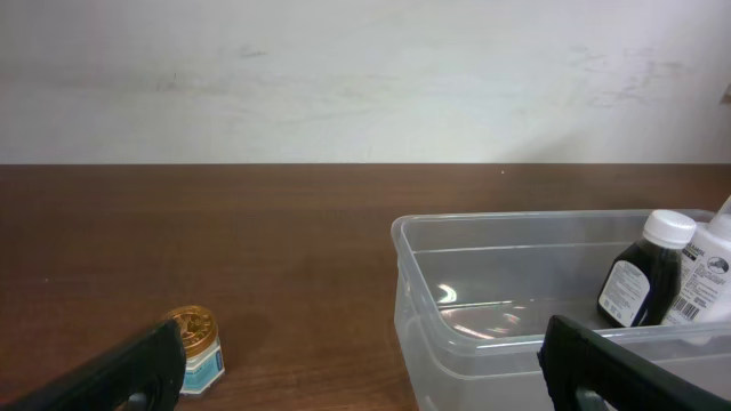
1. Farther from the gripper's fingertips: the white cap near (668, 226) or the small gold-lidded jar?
The white cap.
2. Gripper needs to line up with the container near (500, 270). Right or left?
Right.
